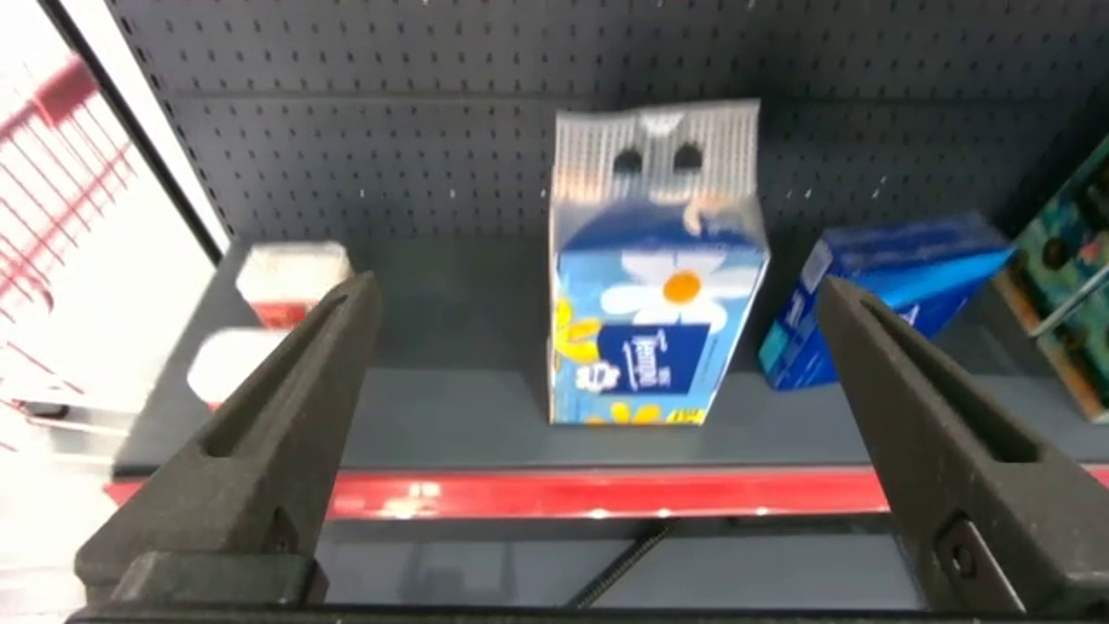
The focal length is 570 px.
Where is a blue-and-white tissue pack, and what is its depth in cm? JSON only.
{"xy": [659, 295], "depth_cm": 38.2}
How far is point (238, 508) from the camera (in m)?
0.069
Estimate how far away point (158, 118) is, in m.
0.555
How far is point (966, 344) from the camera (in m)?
0.581
